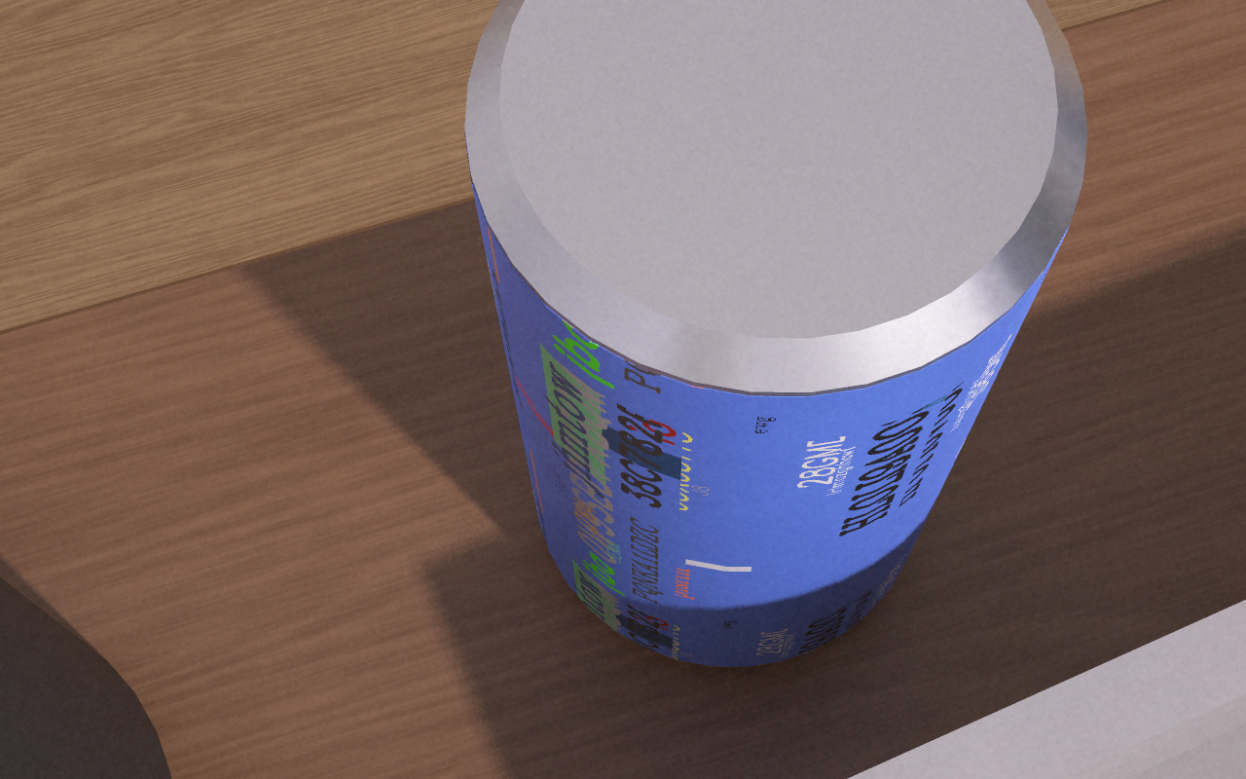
Seen from the camera, the can @ x=760, y=286 lies at a depth of sixteen centimetres.
Seen from the camera, the surface at x=1000, y=693 lies at a depth of twenty-six centimetres.
Seen from the camera, the surface at x=594, y=769 lies at a depth of twenty-six centimetres.
